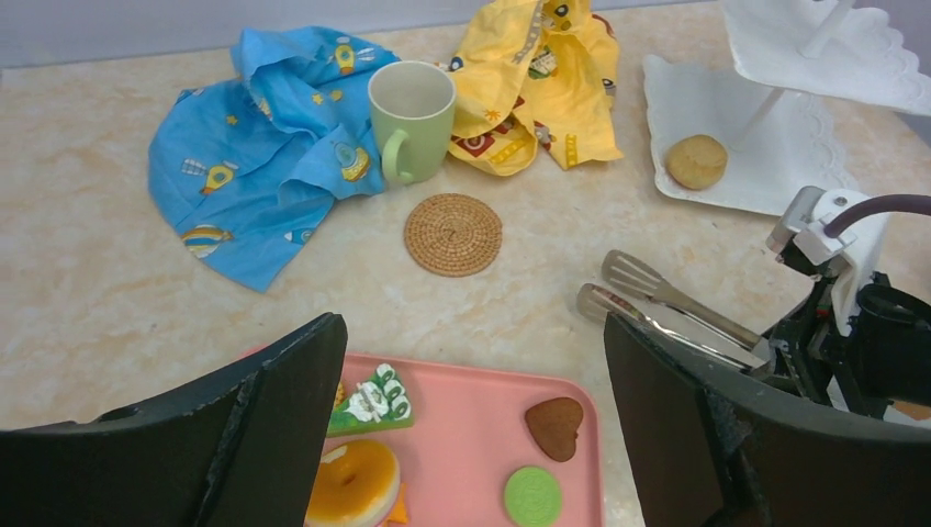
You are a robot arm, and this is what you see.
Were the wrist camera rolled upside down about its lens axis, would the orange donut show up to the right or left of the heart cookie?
right
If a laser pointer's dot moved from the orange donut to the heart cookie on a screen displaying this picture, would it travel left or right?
right
